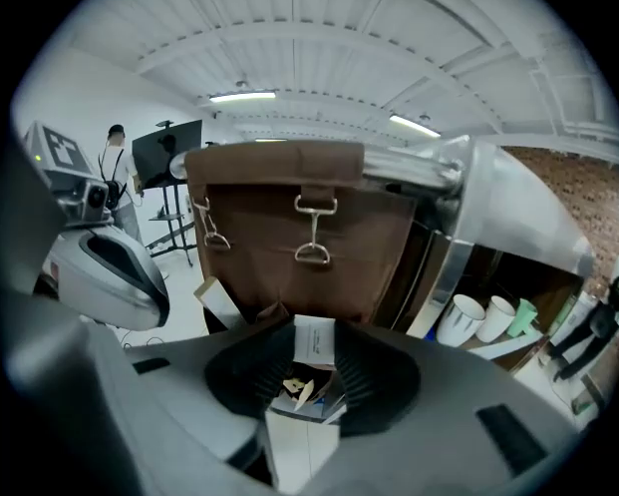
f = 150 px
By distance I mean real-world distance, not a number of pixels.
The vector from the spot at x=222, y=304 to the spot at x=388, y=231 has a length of 7.9 in.
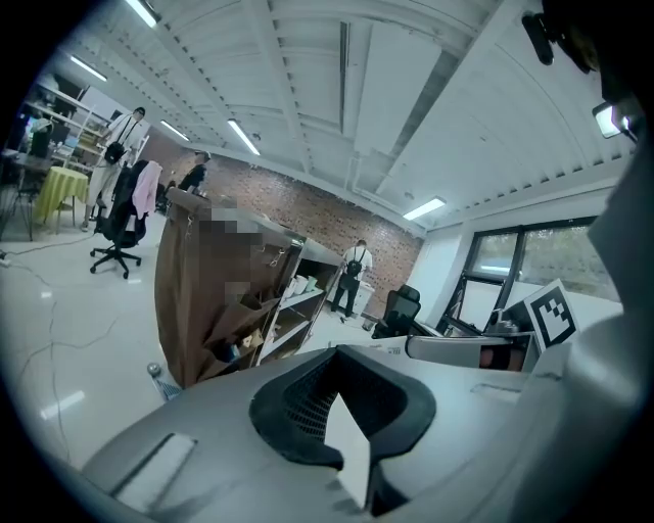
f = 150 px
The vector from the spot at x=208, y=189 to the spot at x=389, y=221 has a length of 199.9 in.
